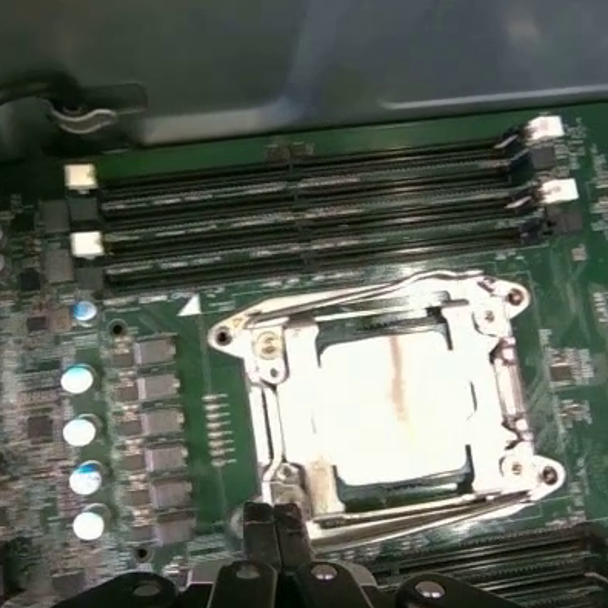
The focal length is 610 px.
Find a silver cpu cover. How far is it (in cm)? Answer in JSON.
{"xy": [385, 387], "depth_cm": 18.1}
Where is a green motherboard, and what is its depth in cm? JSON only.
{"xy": [46, 310], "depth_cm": 18.6}
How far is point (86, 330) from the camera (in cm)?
18.6
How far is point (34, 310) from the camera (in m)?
0.186
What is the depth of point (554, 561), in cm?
18.1
